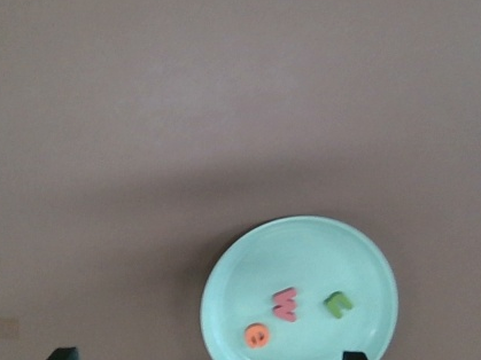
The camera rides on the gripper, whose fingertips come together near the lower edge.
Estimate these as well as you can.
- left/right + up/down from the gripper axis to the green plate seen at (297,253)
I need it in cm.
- Right by 6.9 cm, down by 3.1 cm
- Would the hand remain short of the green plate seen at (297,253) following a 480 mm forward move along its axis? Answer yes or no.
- No
